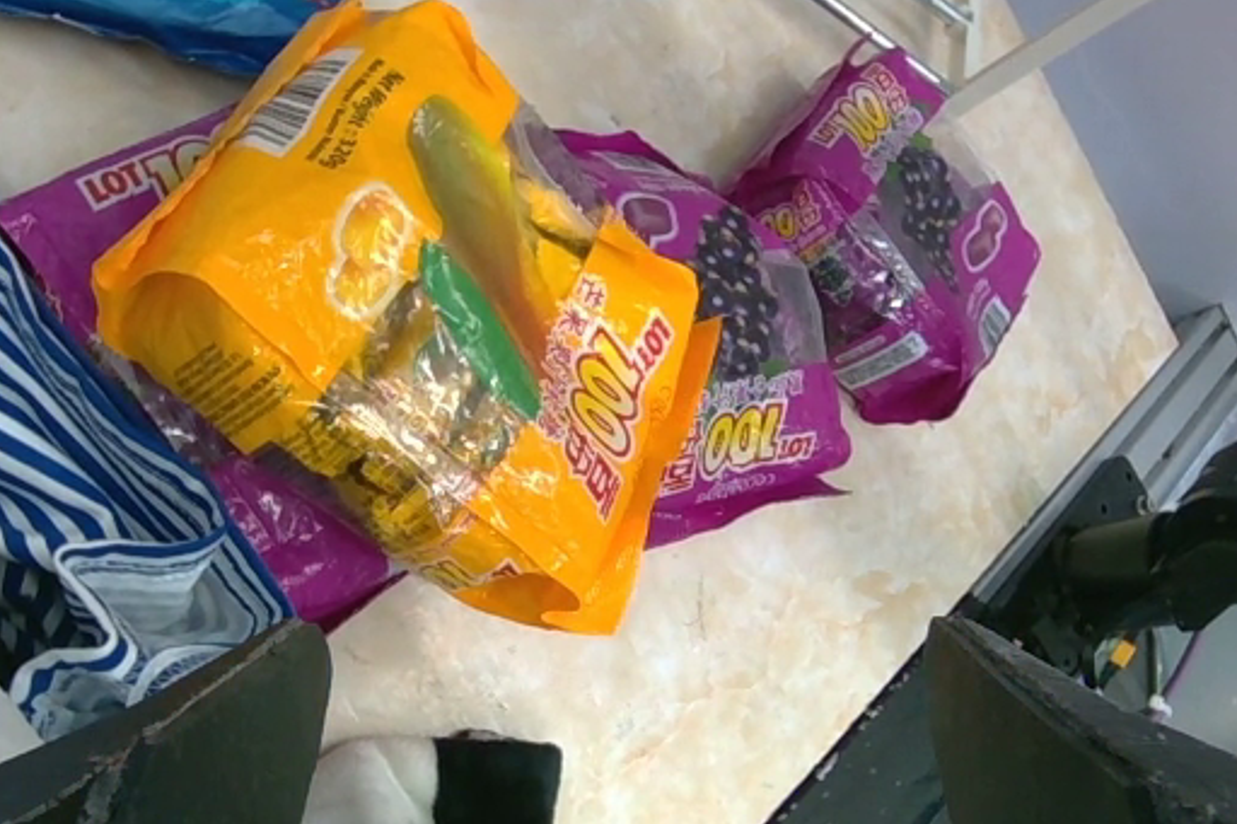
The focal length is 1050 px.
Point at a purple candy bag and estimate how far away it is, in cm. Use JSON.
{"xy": [866, 187], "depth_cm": 47.5}
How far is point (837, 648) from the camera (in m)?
0.51
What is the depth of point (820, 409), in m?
0.45
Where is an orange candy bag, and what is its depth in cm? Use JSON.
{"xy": [397, 305], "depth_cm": 27.5}
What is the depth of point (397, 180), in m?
0.28
